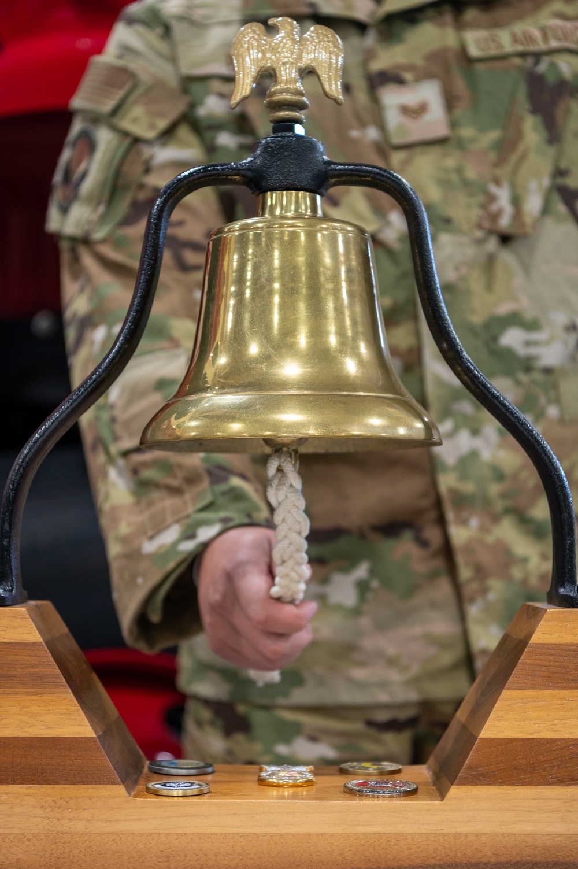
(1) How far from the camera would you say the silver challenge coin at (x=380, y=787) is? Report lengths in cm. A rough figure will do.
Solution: 83 cm
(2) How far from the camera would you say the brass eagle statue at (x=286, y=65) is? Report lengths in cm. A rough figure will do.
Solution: 83 cm
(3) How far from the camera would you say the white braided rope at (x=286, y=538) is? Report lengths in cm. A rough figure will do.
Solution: 86 cm
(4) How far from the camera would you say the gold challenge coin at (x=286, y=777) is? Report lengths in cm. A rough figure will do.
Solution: 85 cm
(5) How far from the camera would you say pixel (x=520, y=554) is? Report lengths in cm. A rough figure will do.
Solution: 122 cm
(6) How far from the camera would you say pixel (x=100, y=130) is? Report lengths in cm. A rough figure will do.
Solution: 129 cm
